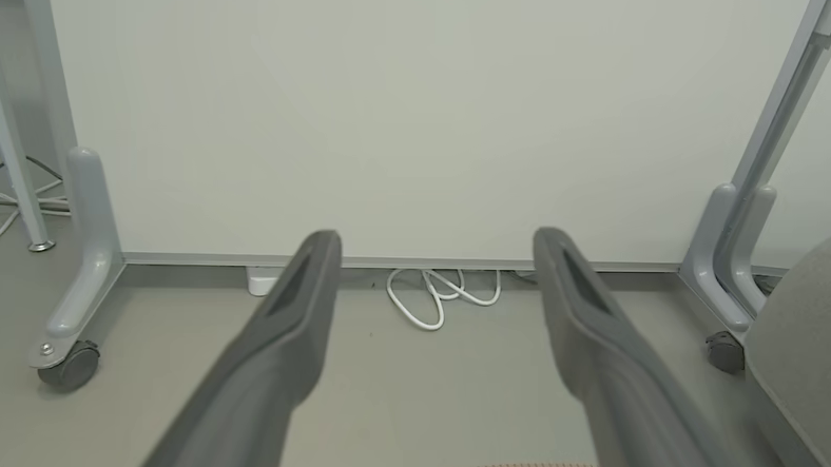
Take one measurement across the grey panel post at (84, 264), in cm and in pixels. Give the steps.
Physical size ≈ 23.9 cm
Edge pixels: (67, 355), (103, 173)
Size in the image = √((103 - 67)² + (355 - 173)²) = 186 px
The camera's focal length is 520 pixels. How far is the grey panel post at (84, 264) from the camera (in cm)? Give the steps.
Depth = focal length · physical size / size in the image = 520 · 23.9 / 186 = 66.8 cm
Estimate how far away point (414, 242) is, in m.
0.816
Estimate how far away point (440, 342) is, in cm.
78.5
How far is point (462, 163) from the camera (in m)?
0.754
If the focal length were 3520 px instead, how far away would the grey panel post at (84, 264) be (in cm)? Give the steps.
Depth = focal length · physical size / size in the image = 3520 · 23.9 / 186 = 452.3 cm
